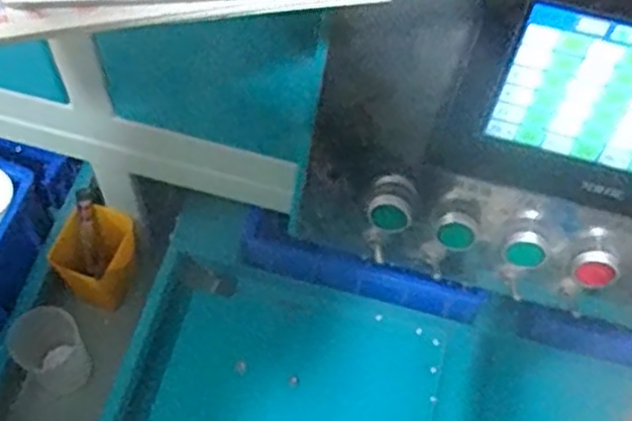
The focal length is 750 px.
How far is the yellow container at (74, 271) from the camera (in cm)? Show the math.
Edge pixels: (97, 204), (97, 307)
Real size ≈ 10.4 cm
Size in pixels = 307 - 204 = 103 px
Distance = focal length · real size / size in pixels = 750 · 10.4 / 103 = 75.7 cm
